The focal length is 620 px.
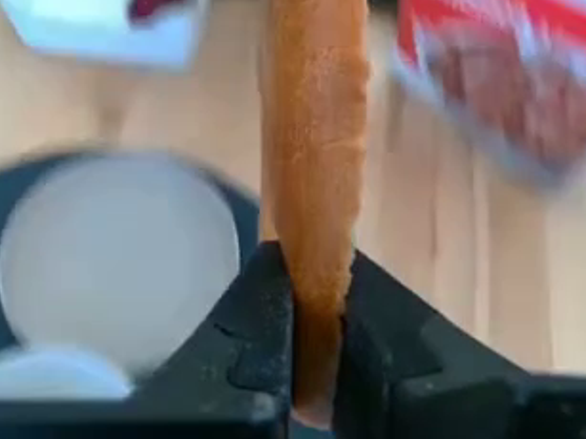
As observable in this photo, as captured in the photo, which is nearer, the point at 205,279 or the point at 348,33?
the point at 348,33

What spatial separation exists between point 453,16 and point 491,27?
33 millimetres

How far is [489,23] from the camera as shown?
482 millimetres

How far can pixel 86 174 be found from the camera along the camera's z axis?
20.36 inches

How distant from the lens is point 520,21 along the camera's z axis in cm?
46.5

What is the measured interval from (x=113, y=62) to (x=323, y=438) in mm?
394

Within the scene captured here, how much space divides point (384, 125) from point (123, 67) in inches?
10.29

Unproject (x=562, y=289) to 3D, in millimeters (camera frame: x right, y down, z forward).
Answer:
(216, 55, 529)

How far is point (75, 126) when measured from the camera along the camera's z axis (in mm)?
556

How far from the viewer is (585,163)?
0.519 metres

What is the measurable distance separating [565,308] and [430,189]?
0.464 ft

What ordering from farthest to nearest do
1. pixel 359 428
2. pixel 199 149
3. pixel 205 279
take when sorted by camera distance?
pixel 199 149, pixel 205 279, pixel 359 428

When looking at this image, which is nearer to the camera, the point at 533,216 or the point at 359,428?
the point at 359,428

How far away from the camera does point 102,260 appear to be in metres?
0.487

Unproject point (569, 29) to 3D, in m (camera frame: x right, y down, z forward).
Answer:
(0.193, -0.134, 0.445)

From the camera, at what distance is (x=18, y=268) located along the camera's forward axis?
18.58 inches

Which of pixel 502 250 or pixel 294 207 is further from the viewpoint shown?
pixel 502 250

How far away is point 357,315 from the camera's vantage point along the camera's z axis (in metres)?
0.078

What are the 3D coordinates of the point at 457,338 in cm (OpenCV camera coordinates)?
(1.8, 1.3, 7.3)

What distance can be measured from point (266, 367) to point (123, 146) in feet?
1.697

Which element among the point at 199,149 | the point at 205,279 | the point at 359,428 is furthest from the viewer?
the point at 199,149

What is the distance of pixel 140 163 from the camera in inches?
20.75
